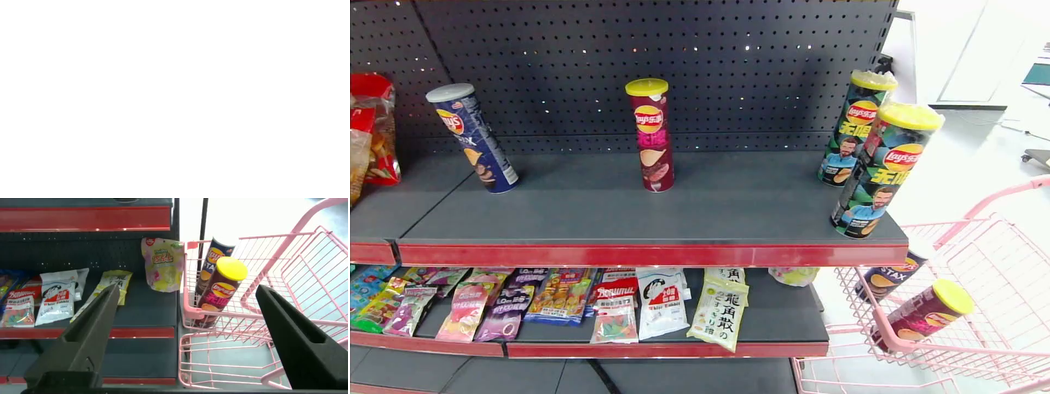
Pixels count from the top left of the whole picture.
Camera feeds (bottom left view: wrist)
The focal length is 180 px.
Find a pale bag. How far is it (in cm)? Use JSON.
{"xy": [161, 263], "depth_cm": 67.1}
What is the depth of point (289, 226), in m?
2.215
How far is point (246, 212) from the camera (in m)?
2.422
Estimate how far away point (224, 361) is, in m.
1.078
